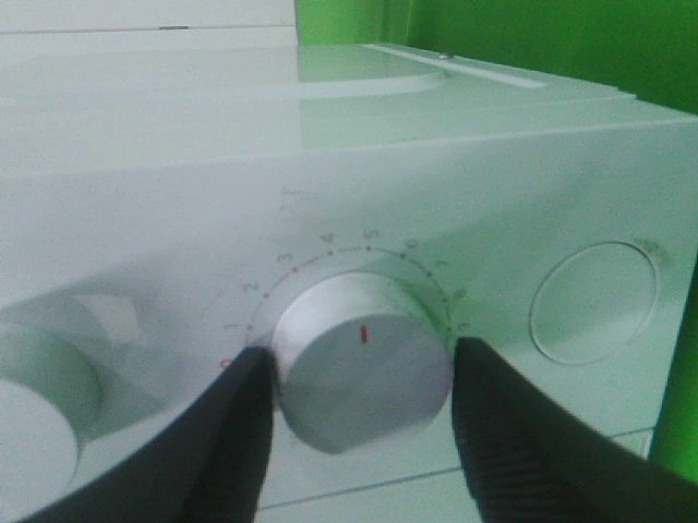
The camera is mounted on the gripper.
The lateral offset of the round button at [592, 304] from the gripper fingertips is 6.0 centimeters to the right.
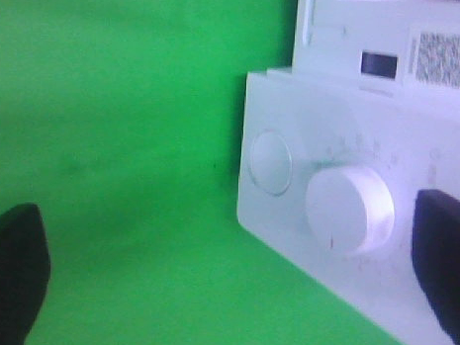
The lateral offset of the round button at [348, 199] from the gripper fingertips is 5.3 centimeters to the right.
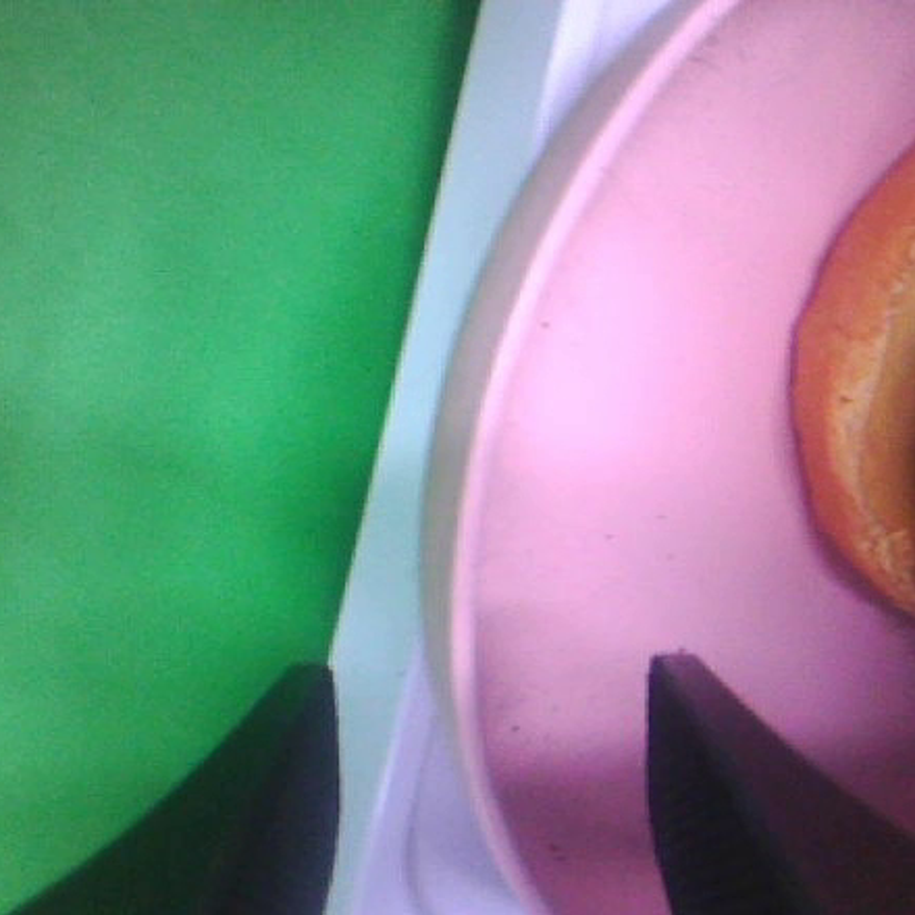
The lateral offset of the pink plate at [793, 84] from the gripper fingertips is 5.1 centimeters to the right.
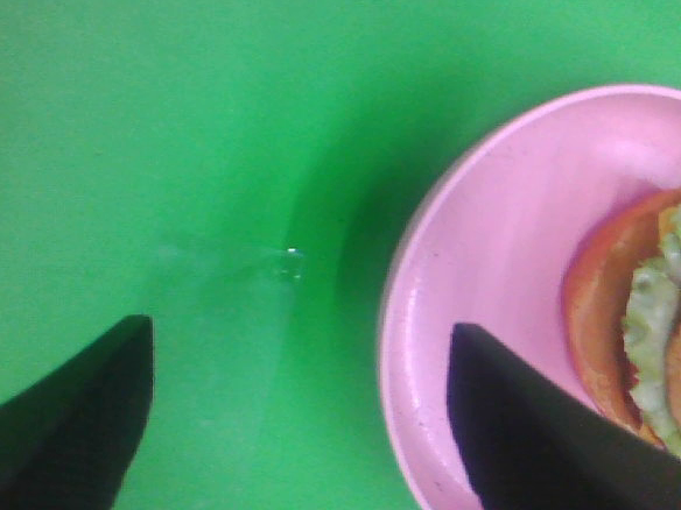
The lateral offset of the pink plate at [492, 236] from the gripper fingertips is 7.2 centimeters to the right.
